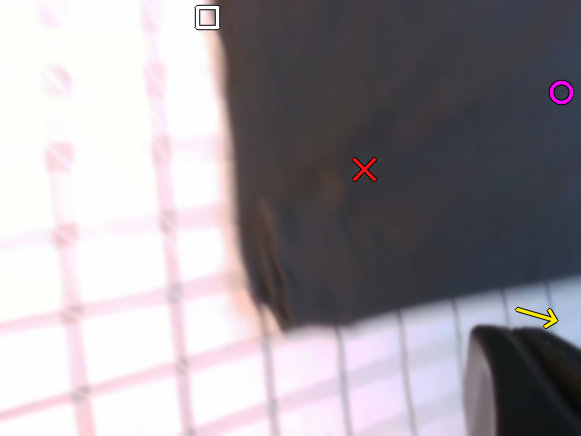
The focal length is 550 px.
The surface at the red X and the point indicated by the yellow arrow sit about 21.4 centimetres from each other.
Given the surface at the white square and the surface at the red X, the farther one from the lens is the surface at the red X.
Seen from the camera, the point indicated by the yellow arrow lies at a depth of 42.3 centimetres.
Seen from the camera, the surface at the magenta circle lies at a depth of 42.6 centimetres.
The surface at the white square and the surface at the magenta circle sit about 28.9 centimetres from each other.
